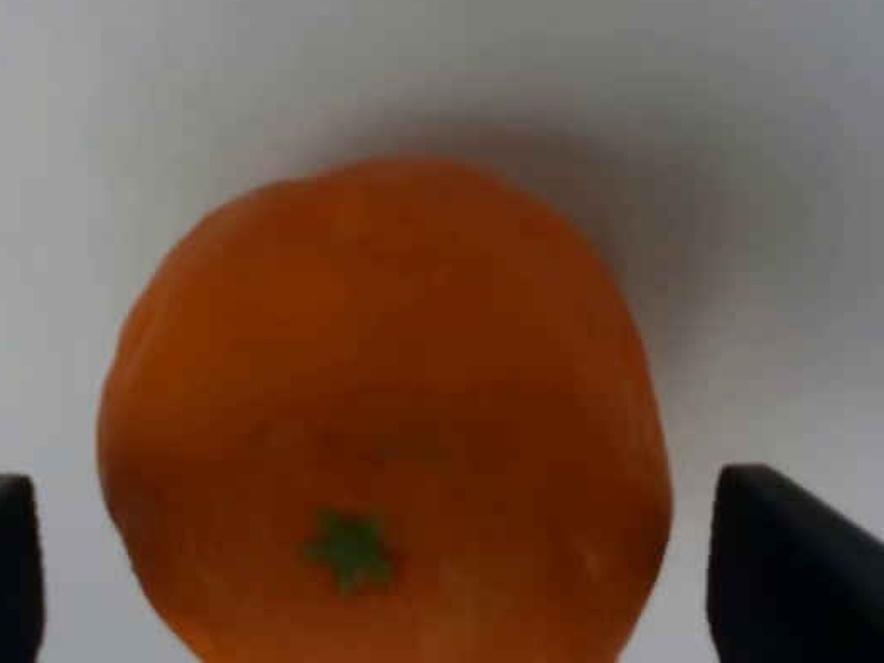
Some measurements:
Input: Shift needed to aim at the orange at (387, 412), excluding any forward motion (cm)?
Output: Right by 0.2 cm and up by 1.2 cm.
